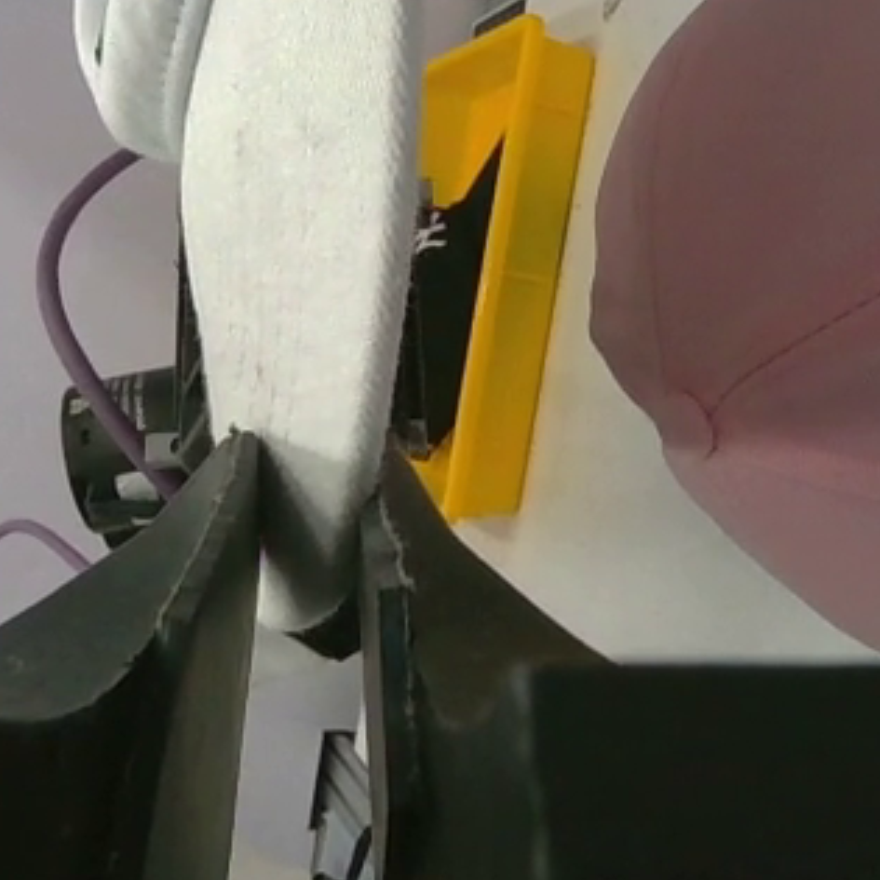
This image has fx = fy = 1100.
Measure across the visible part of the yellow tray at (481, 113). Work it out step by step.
Actual size ≈ 36.4 cm
Edges: (477, 514), (512, 24)
Size in the image = √((512 - 477)² + (514 - 24)²) = 491 px
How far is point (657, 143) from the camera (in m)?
0.23
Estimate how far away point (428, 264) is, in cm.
87.1
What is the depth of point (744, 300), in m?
0.21
